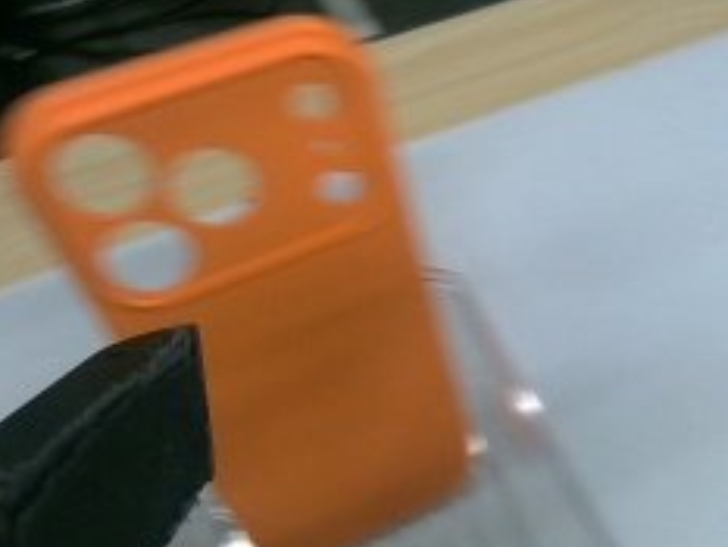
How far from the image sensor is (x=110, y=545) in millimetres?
72

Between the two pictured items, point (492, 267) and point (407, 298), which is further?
point (492, 267)

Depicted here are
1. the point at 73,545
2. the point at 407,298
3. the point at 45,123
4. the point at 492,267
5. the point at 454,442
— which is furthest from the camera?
the point at 492,267

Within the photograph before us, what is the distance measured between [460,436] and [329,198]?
3.83 inches

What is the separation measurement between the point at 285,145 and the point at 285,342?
52mm

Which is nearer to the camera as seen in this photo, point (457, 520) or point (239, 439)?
point (239, 439)

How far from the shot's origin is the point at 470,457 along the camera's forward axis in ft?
0.723

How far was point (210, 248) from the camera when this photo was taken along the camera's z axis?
0.155 meters

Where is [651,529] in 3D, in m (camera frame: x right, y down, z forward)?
(0.097, 0.087, 0.214)

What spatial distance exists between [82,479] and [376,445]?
5.65 inches

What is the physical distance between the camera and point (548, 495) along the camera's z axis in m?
0.225

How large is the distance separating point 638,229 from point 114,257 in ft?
0.731

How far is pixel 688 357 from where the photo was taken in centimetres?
24.4

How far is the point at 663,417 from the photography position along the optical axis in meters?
0.234

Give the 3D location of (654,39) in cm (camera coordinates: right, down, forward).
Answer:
(16.7, -13.5, 37.4)

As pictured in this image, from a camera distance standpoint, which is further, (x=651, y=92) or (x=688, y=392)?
(x=651, y=92)

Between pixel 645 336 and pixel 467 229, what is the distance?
8.7cm

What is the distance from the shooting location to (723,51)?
1.082 feet

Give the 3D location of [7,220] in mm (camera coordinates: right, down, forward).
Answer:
(-166, -24, 354)

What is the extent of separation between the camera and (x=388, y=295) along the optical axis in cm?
17.5

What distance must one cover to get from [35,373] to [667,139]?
28.6cm

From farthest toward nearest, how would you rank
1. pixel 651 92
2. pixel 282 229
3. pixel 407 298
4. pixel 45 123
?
pixel 651 92 > pixel 407 298 > pixel 282 229 > pixel 45 123

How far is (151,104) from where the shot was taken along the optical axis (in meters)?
0.134
